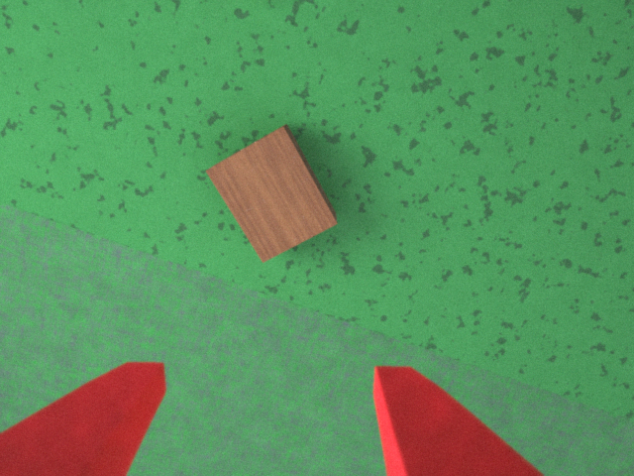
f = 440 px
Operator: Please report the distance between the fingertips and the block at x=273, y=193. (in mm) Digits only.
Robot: 195
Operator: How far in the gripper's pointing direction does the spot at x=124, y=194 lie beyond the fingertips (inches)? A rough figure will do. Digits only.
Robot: 9
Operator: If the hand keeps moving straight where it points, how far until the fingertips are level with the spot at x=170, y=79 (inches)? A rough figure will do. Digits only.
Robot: 9
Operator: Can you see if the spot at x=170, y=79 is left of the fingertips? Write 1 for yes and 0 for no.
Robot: 1
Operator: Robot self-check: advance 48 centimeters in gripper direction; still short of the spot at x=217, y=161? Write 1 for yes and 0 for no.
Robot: 0
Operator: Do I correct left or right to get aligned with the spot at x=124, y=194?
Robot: left
